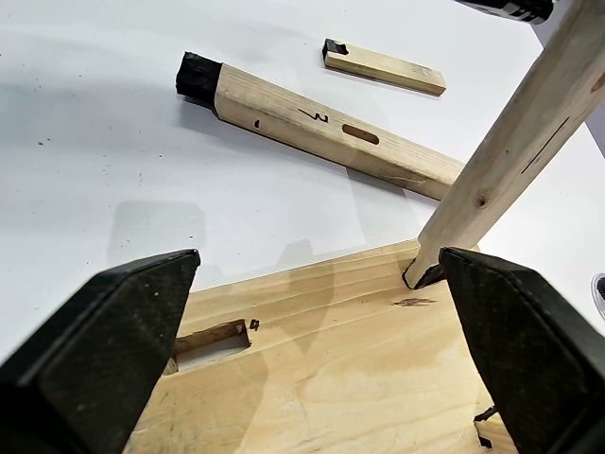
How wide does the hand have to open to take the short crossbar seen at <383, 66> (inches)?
1.2 in
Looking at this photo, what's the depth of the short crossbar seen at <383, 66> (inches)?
11.4 in
